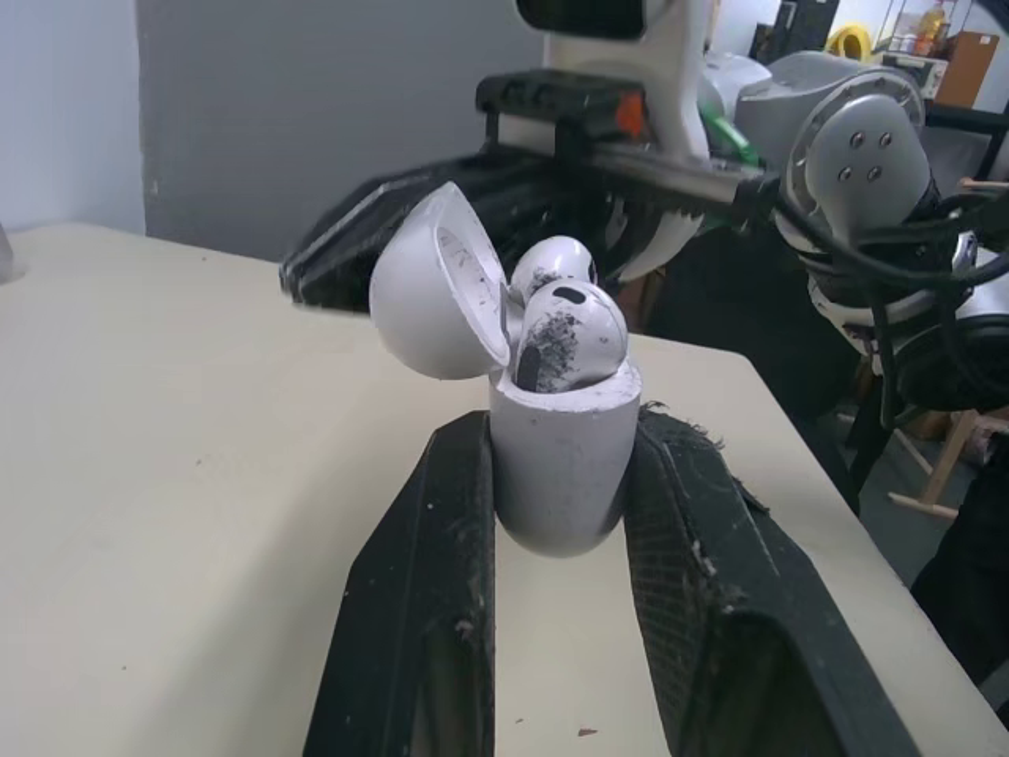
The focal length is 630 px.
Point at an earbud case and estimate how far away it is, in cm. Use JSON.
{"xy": [560, 466], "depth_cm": 7.9}
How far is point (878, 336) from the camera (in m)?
0.275
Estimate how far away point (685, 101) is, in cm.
16.7
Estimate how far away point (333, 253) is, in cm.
11.1
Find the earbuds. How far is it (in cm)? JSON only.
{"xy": [566, 336], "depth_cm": 7.8}
